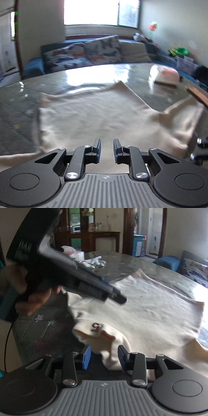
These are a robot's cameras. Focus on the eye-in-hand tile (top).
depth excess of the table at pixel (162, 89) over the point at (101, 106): 11 centimeters
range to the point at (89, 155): 9 centimeters
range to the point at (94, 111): 29 centimeters
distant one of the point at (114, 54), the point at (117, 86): the point at (114, 54)
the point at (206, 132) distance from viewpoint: 23 centimeters
